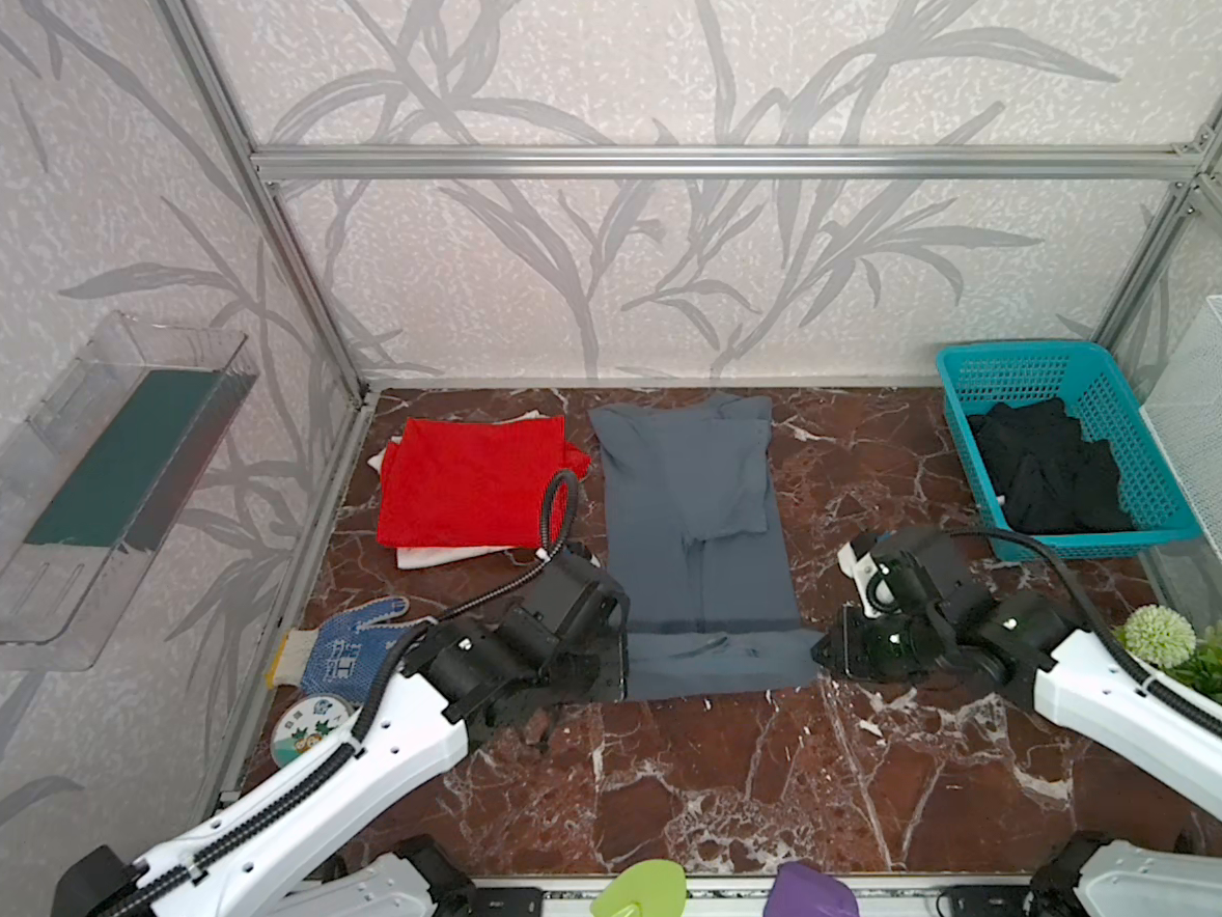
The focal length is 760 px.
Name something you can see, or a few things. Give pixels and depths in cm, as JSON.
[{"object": "purple scoop pink handle", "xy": [816, 910], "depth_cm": 74.6}, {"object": "black t-shirt in basket", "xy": [1040, 465], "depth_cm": 106.7}, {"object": "green garden trowel wooden handle", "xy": [641, 905], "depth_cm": 76.2}, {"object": "teal plastic basket", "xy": [1104, 400], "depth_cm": 111.5}]
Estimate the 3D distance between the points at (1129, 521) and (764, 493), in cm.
50.3
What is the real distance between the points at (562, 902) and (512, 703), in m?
0.379
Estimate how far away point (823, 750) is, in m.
0.868
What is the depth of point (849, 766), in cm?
85.7
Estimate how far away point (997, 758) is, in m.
0.864
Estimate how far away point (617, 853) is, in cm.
80.0
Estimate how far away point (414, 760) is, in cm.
48.2
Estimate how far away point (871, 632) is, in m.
0.712
